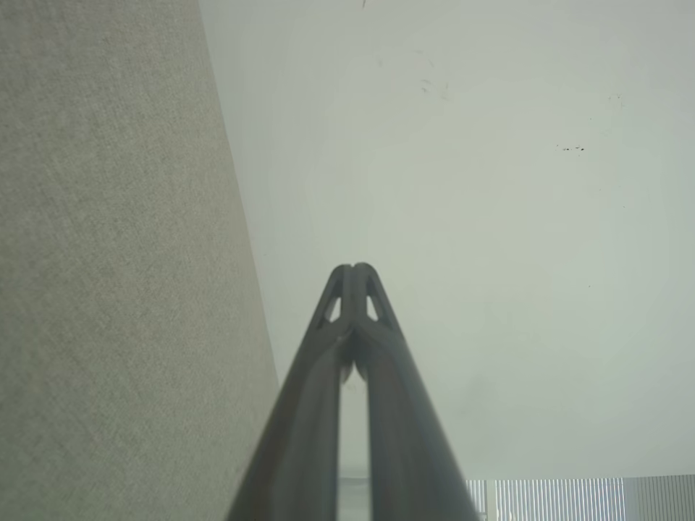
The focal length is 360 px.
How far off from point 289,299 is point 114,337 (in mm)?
565

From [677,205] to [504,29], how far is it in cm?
45.8

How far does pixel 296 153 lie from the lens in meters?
0.578

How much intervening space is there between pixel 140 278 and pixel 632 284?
0.857 m

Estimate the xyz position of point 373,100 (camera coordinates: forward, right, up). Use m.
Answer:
(0.525, 0.038, 0.243)

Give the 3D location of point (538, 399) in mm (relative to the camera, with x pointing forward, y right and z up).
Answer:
(860, 475, -345)

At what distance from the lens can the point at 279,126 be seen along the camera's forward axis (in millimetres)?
555

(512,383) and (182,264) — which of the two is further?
(512,383)

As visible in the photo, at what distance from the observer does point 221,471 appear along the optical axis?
34.1 centimetres

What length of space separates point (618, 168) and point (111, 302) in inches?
28.10

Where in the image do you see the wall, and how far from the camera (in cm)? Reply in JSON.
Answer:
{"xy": [557, 289], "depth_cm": 71.3}

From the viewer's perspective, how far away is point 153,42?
0.745ft

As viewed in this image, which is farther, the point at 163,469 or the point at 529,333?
the point at 529,333

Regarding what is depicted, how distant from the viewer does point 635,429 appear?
89.0 centimetres

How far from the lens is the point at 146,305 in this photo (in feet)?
0.746

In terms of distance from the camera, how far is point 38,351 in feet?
0.514

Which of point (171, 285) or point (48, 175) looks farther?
point (171, 285)

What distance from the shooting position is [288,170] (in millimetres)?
595
